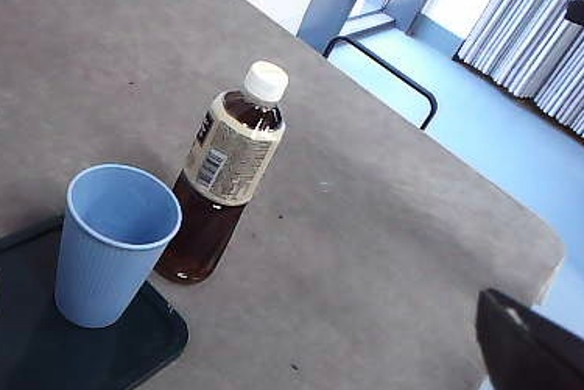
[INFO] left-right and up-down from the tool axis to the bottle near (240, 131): 0.9 cm to the right, 10.7 cm down
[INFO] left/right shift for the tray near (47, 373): 13.0 cm to the left
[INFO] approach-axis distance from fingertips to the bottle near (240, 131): 39.8 cm
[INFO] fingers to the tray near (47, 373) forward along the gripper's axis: 31.5 cm
